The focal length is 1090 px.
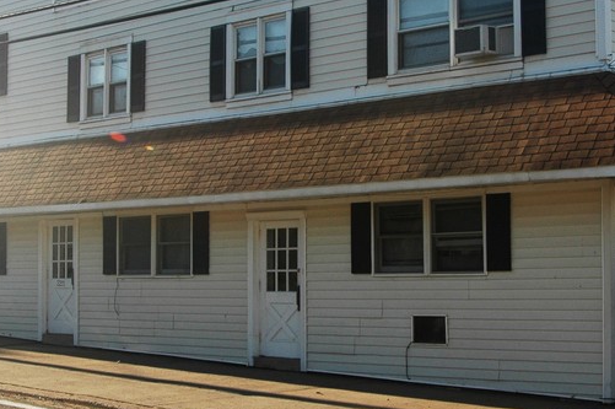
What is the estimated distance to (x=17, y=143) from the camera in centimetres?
2267

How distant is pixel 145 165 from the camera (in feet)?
61.5

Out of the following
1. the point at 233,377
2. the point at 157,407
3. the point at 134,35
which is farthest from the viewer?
the point at 134,35

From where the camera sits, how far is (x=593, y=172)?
12.7m

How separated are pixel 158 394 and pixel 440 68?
6131mm

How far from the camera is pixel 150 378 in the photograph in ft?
52.2

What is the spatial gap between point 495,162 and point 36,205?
9603 mm

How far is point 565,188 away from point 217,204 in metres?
5.78

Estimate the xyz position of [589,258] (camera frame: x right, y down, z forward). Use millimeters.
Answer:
(3565, 681, 13666)

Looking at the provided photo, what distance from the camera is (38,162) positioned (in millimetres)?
21209

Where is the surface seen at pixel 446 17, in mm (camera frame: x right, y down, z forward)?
(2038, -2739, 15915)

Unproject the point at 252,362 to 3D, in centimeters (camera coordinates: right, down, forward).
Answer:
(-89, 255, 1751)

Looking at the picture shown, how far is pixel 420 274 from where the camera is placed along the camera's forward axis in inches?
603

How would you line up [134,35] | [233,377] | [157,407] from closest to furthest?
[157,407], [233,377], [134,35]

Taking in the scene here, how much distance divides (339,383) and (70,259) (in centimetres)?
752

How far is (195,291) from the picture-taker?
18.4m

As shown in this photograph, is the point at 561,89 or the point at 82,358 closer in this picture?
the point at 561,89

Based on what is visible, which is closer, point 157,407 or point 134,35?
point 157,407

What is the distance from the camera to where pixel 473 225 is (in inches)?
586

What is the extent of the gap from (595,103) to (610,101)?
19 centimetres

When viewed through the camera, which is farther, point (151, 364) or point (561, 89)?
point (151, 364)

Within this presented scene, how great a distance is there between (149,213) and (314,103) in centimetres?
377

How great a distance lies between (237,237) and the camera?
17.8 m
